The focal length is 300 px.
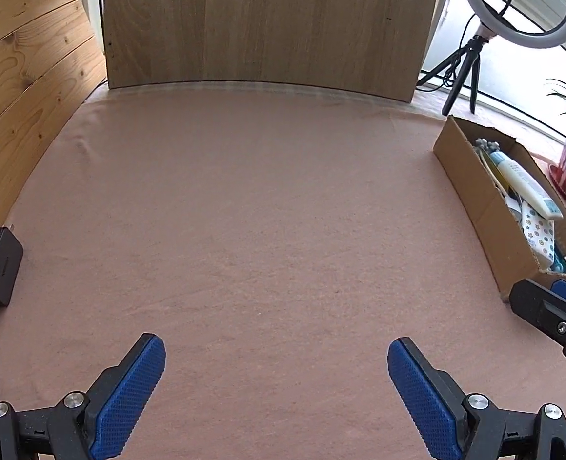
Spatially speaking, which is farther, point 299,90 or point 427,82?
point 427,82

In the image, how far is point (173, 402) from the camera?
16.9 centimetres

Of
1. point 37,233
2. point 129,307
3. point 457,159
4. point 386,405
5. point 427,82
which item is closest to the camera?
point 386,405

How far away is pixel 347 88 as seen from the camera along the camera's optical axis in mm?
483

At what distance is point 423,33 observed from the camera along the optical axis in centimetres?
40.9

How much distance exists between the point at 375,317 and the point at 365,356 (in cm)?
3.5

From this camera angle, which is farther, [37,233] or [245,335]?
[37,233]

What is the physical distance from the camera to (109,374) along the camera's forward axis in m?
0.07

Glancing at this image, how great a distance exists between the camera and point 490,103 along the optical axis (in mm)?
622

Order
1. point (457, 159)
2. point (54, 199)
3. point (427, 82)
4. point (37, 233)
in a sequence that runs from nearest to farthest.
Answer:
point (37, 233), point (54, 199), point (457, 159), point (427, 82)

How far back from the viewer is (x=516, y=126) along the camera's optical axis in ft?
2.02

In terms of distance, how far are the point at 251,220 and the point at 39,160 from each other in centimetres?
30.9

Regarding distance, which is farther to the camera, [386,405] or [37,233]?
[37,233]

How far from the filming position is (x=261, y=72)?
45.1 cm

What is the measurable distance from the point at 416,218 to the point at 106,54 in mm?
530

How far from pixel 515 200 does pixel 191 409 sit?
0.42 metres

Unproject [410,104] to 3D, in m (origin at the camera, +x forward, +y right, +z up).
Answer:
(0.505, 0.244, 0.245)

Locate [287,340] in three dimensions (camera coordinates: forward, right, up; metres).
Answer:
(0.208, 0.003, -0.080)

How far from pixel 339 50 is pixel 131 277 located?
45.8 cm

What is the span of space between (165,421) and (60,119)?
42.8 centimetres

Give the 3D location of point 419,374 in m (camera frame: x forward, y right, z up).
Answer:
(0.081, 0.044, -0.045)

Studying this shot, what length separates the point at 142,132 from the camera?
1.120 ft

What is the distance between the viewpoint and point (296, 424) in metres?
0.17
